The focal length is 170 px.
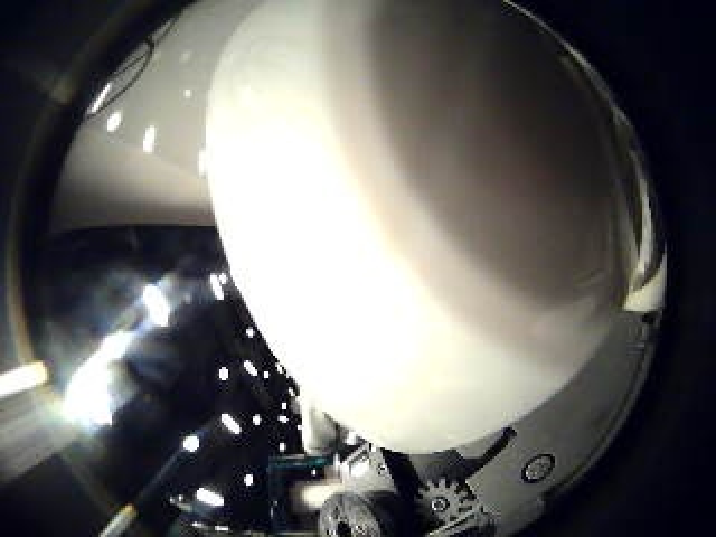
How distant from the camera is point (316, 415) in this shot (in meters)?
0.35
